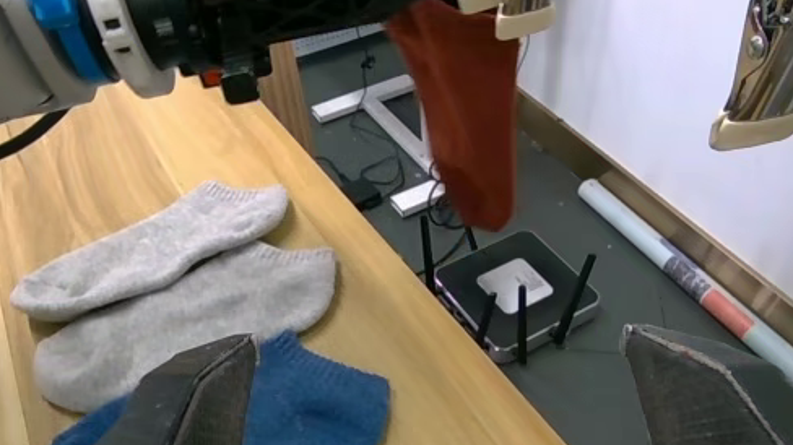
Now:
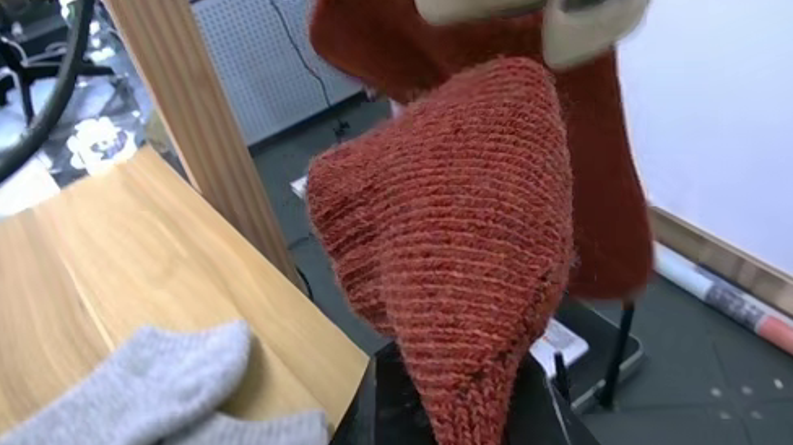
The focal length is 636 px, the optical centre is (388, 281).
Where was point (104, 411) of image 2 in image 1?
[178, 232]
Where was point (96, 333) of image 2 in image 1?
[170, 182]
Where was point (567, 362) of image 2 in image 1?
[531, 301]
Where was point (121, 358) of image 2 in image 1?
[191, 199]
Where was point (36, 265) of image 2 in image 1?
[120, 128]
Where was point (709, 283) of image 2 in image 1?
[670, 254]
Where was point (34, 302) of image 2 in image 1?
[120, 155]
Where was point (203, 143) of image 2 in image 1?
hidden
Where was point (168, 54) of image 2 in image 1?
out of view
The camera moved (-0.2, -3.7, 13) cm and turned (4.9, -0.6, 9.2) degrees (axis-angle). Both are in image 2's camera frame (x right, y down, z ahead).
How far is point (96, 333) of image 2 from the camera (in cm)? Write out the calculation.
Match in image 1: (170, 182)
Lens distortion: small
With the camera's turn undone = (170, 182) rotated by (-4.9, 0.6, -9.2) degrees = (170, 272)
Shift in x = 170 − 96 = 74 px
Pixels from centre = 170 − 388 = -218 px
Depth = (focal length × move right − pixels from centre × move ahead) / shift = (636 × (-0.2) − (-218) × 13) / 74 = (-127.2 − (-2834)) / 74 = 2706.8 / 74 = 36.6 cm
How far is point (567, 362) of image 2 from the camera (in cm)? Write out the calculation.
Match in image 1: (531, 301)
Lens distortion: small
With the camera's turn undone = (531, 301) rotated by (-4.9, 0.6, -9.2) degrees = (544, 332)
Shift in y = 332 − 362 = -30 px
Pixels from centre = 332 − 281 = 51 px
Depth = (focal length × move down − pixels from centre × move ahead) / shift = (636 × (-3.7) − 51 × 13) / (-30) = (-2353.2 − 663) / (-30) = -3016.2 / (-30) = 100.5 cm
